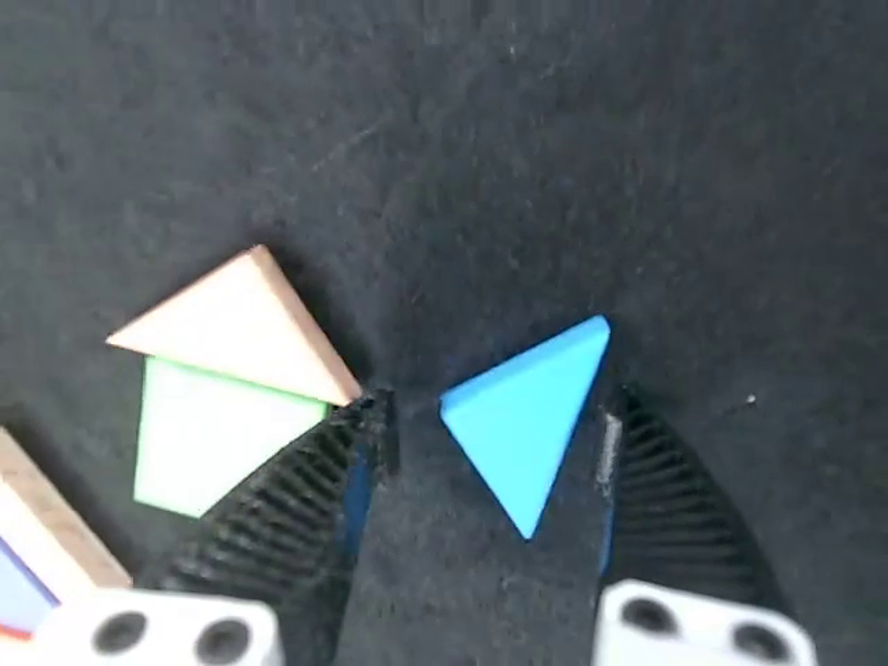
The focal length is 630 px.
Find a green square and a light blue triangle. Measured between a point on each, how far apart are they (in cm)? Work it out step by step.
Green square: pixel (210, 432), depth ≈ 12.6 cm
Light blue triangle: pixel (530, 408), depth ≈ 11.8 cm
Gap across the image ≈ 6.3 cm
Depth gap = 12.6 - 11.8 = 0.8 cm
Total distance = √(gap across the image² + depth gap²) = √(6.3² + 0.8²) = 6.4 cm
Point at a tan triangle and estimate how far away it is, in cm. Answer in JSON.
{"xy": [237, 326], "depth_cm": 11.7}
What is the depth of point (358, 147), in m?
0.109
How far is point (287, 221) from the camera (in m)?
0.115
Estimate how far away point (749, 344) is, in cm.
11.7
